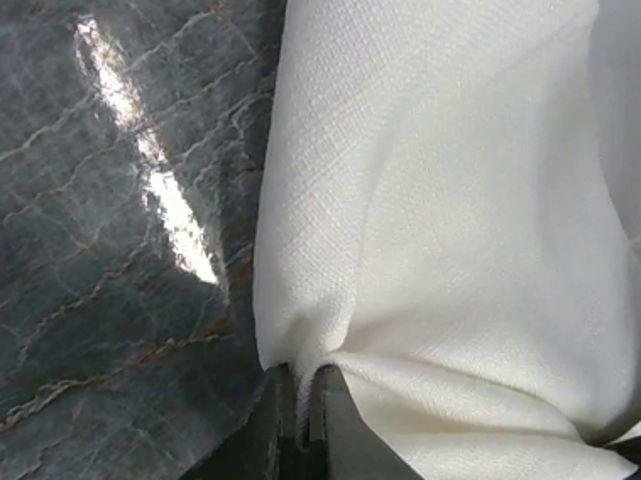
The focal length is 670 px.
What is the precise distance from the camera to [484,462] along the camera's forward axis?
174 millimetres

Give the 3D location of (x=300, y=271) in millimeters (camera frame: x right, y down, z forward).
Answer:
(-4, 6, 132)

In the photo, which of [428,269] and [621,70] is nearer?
[428,269]

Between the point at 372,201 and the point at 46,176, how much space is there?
66 mm

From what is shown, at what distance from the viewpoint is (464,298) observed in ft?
0.56

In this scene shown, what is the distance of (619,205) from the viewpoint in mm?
202

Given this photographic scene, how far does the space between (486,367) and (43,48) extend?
13.0 cm

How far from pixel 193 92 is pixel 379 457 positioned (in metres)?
0.07

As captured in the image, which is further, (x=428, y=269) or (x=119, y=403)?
(x=428, y=269)

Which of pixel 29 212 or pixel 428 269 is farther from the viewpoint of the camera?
pixel 428 269

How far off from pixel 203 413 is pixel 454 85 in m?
0.09

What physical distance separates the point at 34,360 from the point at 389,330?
0.08 meters

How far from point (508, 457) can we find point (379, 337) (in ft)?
0.19

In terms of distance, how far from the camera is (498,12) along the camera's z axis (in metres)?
0.14

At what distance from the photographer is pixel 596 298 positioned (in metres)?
0.20

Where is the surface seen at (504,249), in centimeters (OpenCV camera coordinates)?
(4.8, 0.3, 17.3)

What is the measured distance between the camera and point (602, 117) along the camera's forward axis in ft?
0.61

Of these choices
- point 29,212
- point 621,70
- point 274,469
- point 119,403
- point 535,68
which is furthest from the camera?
point 621,70

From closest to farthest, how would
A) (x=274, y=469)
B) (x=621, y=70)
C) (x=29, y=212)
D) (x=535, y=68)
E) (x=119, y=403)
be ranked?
(x=274, y=469), (x=29, y=212), (x=119, y=403), (x=535, y=68), (x=621, y=70)

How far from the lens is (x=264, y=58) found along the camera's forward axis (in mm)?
127

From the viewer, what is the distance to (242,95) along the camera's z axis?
0.415 ft

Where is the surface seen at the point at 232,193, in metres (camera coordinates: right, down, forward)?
(-0.017, -0.009, 0.131)

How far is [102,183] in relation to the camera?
11.6 centimetres
